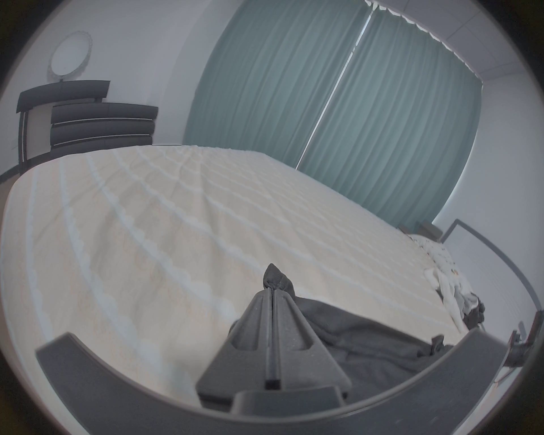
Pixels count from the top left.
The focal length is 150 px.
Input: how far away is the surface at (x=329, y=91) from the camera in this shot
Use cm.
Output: 107.8 centimeters
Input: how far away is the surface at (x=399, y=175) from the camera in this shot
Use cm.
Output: 115.6 centimeters
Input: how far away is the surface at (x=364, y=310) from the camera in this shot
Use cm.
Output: 19.1 centimeters
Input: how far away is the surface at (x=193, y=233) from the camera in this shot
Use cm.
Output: 19.2 centimeters
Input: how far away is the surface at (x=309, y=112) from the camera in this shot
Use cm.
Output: 121.6 centimeters
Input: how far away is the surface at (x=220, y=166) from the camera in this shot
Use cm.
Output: 48.6 centimeters
